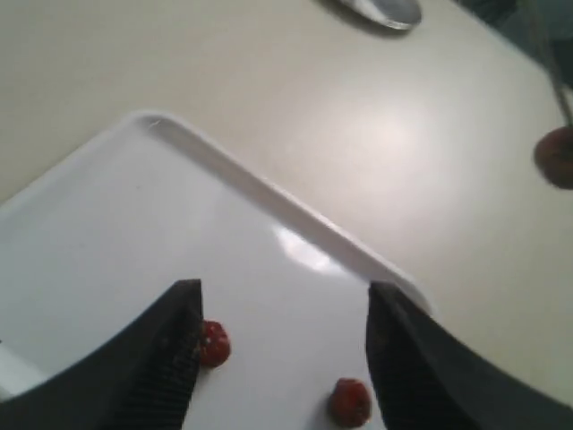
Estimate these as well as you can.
1. The spot at pixel x=449, y=319 is how far from the camera?
a. 0.33 meters
b. 0.66 meters
c. 0.17 meters
a
2. what's the gap in depth from the spot at pixel x=212, y=97 to the spot at pixel x=393, y=63
a. 0.36 meters
b. 0.17 meters
b
3. Compute the norm of the vector from the spot at pixel x=449, y=319 to the spot at pixel x=393, y=63.
a. 0.45 meters
b. 0.32 meters
b
4. Find the distance between the spot at pixel x=507, y=355 and the camera.
a. 0.14 meters
b. 0.34 meters
c. 0.22 meters
d. 0.52 meters
b
5. What is the depth value of the spot at pixel x=249, y=264?
a. 0.28 meters
b. 0.73 meters
c. 0.46 meters
a
6. Any idea how far the spot at pixel x=507, y=355 is from the spot at pixel x=202, y=278?
a. 0.24 meters
b. 0.49 meters
a
7. In three-dimensional space, how far apart are the spot at pixel x=246, y=379 and the spot at pixel x=212, y=97?
a. 0.05 meters
b. 0.48 meters
c. 0.22 meters
d. 0.10 meters
c
8. How far does the camera sit from the spot at pixel x=246, y=379?
a. 0.47 meters
b. 0.12 meters
c. 0.24 meters
d. 0.92 meters
c
